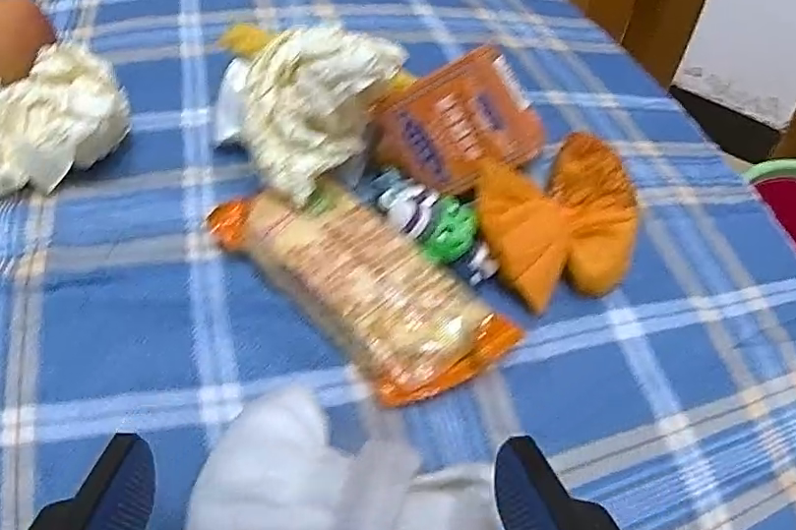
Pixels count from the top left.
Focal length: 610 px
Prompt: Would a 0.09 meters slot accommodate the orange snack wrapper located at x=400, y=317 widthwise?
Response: Yep

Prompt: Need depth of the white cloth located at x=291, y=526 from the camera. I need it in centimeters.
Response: 12.7

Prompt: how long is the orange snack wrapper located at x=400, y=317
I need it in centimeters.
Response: 9.0

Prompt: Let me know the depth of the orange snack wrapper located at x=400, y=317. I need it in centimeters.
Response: 18.7

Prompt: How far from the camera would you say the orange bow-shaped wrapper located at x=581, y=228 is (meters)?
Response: 0.212

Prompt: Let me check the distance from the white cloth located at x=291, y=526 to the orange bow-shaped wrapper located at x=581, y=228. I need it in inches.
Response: 6.0

